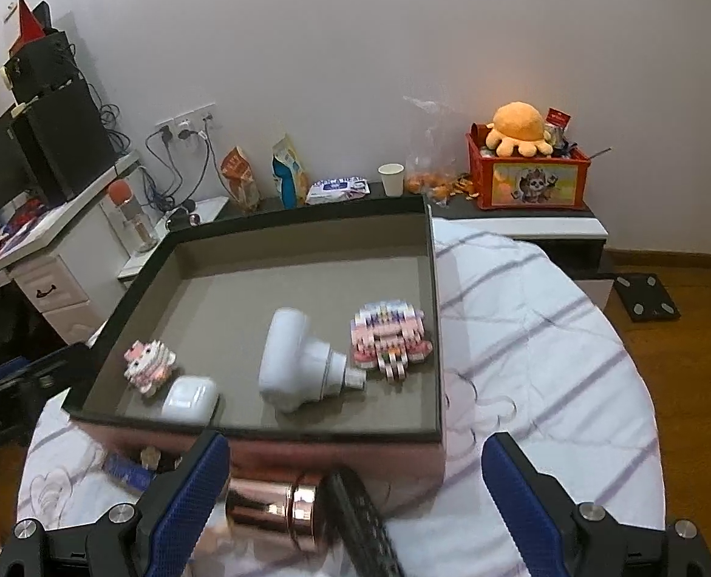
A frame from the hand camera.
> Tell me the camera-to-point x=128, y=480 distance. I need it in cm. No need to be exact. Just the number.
21
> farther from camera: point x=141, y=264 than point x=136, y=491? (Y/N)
Y
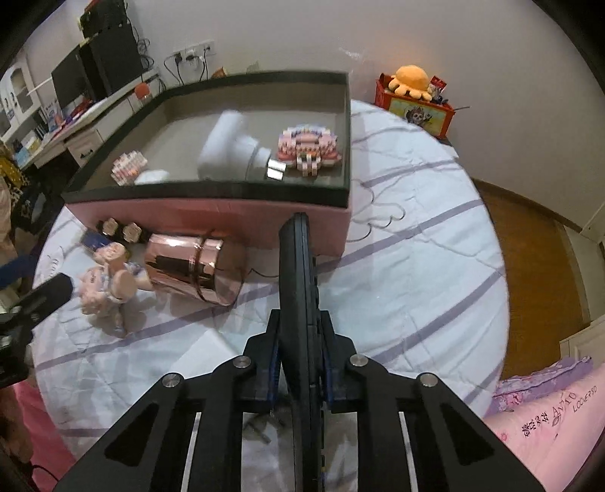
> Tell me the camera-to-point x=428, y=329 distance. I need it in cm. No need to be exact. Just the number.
12
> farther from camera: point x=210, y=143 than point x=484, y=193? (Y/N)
N
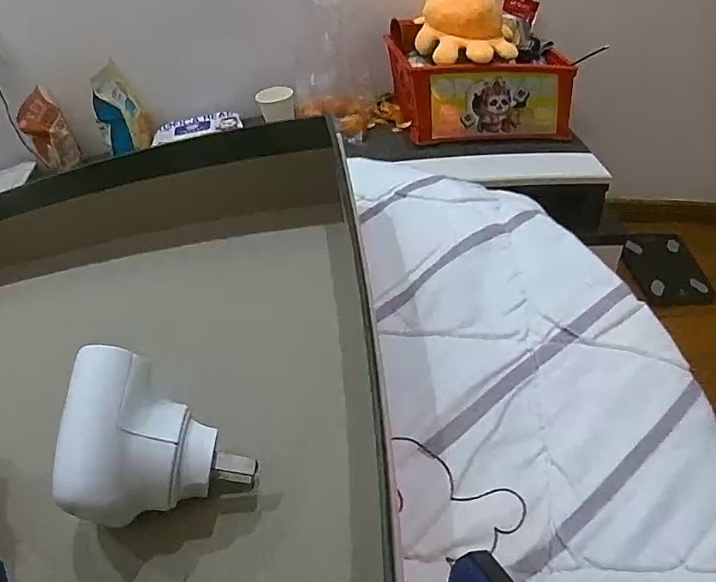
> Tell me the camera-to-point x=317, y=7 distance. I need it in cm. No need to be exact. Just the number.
85
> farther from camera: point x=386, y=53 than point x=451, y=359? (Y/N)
Y
